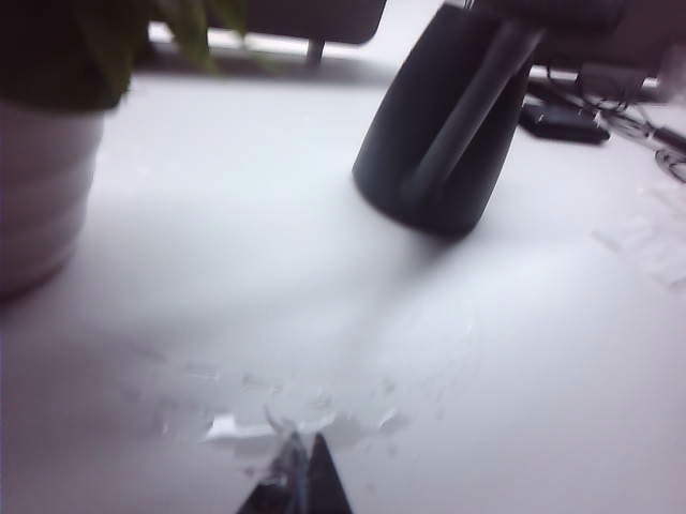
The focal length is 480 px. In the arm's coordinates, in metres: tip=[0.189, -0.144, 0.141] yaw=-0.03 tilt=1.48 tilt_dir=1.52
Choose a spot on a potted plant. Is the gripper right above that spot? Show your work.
Potted plant: at (54, 90)
Spot straight below the gripper: below the picture
Error right in the picture ~ -0.095 m
Error up in the picture ~ 0.104 m
Picture right, in the arm's axes = (cos(yaw), sin(yaw)) = (cos(-0.03), sin(-0.03)) = (1.000, -0.030)
Picture up, in the arm's axes = (-sin(yaw), cos(yaw)) = (0.030, 1.000)
Move = error right * picture right + error up * picture up = -0.095 * (1.000, -0.030) + 0.104 * (0.030, 1.000) = (-0.092, 0.107) m
Target = tip + move = (0.189, -0.144) + (-0.092, 0.107) = (0.097, -0.037) m
Distance to move = sqrt((-0.092)**2 + 0.107**2) = 0.141 m
Lined up (within 0.02 m)? 0.141 >= 0.02, so no
